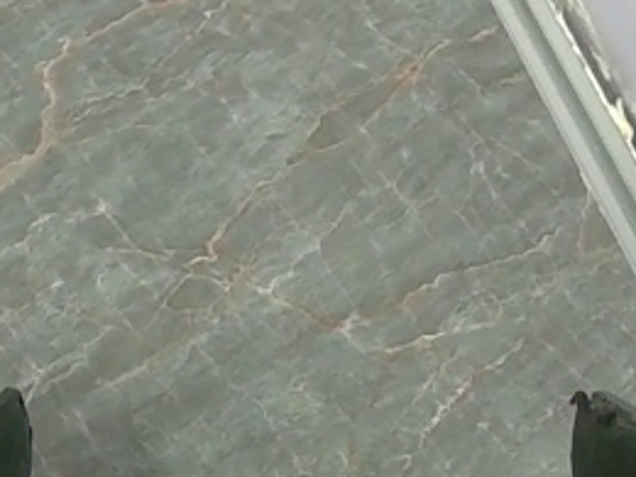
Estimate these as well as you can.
Operator: how far apart the point at (11, 240) and the point at (532, 81)
(Unit: m)
Robot: about 0.243 m
Operator: Depth to the point at (11, 240), please. (Unit: m)
Robot: about 0.414 m
Operator: Please report the distance between the lens and the point at (155, 174). (Unit: m)
Robot: about 0.425 m
Operator: In three-dimensional space, how far apart are the point at (155, 174) and the point at (174, 233)? (Unit: m)
Robot: about 0.030 m
Operator: How far is the point at (226, 174) from where the picture was taken? (Unit: m)
Robot: about 0.425 m
